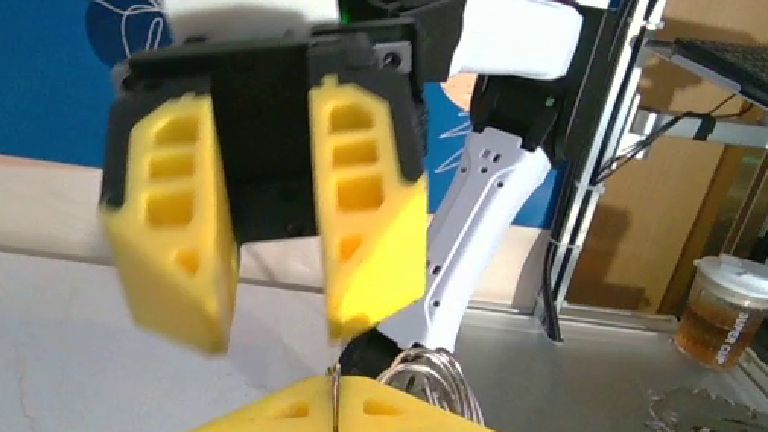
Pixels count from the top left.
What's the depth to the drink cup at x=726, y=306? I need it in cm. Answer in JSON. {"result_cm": 74.2}
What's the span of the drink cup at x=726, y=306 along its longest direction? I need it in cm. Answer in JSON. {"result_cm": 14.3}
